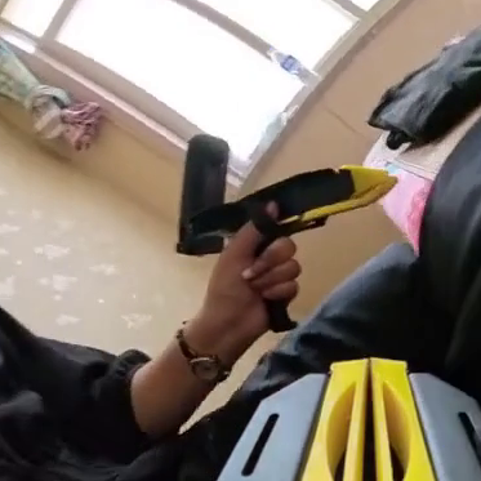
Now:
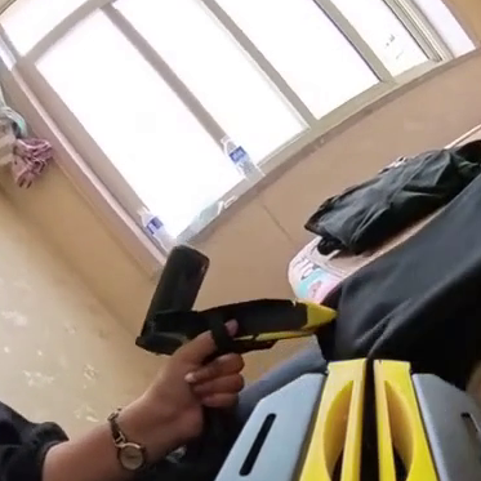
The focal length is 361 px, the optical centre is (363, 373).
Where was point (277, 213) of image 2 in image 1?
[342, 113]
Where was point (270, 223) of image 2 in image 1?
[338, 125]
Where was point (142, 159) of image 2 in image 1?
[193, 92]
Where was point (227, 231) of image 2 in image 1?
[296, 140]
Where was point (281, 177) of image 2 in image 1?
[340, 75]
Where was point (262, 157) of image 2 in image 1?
[316, 61]
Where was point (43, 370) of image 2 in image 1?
[138, 313]
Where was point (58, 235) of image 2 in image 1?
[129, 185]
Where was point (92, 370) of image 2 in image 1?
[186, 303]
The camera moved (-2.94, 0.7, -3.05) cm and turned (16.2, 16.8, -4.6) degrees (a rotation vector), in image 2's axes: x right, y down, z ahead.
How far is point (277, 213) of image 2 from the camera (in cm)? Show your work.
Match in image 1: (342, 113)
Lens distortion: too large to triangulate
Depth by eye: about 139.6 cm
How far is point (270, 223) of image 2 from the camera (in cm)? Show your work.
Match in image 1: (338, 125)
Lens distortion: too large to triangulate
Depth by eye: about 140.6 cm
